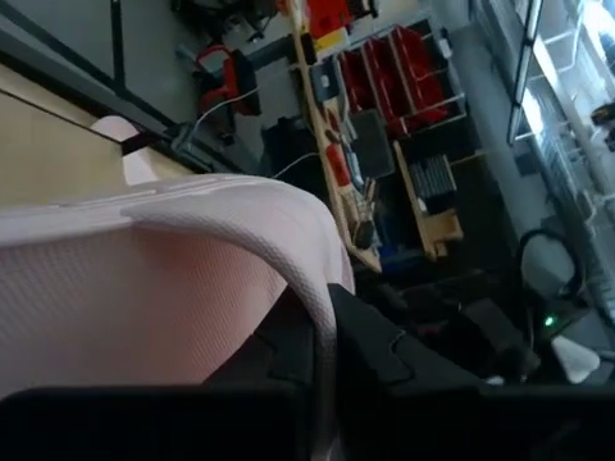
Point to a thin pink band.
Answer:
(320, 323)

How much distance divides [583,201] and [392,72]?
2.24 meters

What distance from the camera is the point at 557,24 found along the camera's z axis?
162.70 inches

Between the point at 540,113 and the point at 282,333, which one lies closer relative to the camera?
the point at 282,333

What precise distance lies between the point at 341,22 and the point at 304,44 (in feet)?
1.21

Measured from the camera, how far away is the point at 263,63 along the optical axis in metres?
2.78

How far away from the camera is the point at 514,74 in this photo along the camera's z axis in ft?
14.35

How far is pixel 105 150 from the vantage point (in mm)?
461

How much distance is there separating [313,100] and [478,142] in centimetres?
296.5

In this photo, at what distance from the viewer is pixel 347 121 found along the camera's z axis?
258.2cm

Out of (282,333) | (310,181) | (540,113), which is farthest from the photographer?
(540,113)

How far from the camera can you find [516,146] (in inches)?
173.07

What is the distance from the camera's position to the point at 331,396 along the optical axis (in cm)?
8.3

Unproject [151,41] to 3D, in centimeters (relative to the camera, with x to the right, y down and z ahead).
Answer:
(-91.9, -111.2, 237.6)

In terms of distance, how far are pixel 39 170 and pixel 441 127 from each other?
4682 millimetres

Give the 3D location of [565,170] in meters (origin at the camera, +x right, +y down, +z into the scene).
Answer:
(2.464, -0.569, 4.145)

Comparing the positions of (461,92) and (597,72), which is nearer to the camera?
(597,72)

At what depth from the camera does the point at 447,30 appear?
4.72 meters
